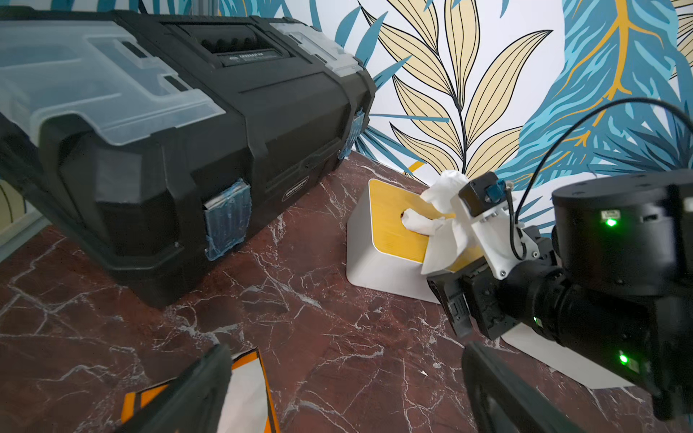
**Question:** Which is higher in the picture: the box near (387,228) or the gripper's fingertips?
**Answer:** the box near (387,228)

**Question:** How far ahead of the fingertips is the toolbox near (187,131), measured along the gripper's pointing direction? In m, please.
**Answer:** 0.118 m

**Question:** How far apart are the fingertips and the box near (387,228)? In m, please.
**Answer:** 0.237 m

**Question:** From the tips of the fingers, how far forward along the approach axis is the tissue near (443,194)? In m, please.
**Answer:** 0.218 m

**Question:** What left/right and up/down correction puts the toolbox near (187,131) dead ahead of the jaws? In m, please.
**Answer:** left by 0.113 m; up by 0.060 m

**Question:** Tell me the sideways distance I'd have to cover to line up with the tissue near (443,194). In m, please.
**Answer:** right by 0.121 m

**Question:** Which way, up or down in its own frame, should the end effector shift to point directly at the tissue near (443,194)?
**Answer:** down

